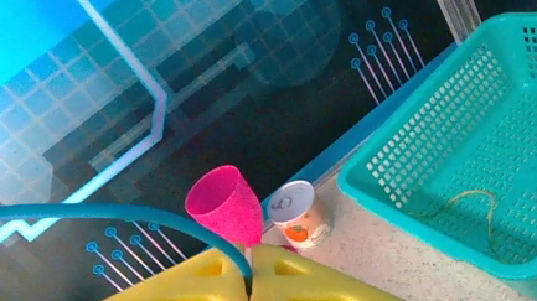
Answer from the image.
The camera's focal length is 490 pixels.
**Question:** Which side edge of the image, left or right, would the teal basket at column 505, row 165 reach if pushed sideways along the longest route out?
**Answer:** left

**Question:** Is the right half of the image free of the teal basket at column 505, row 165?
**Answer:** no

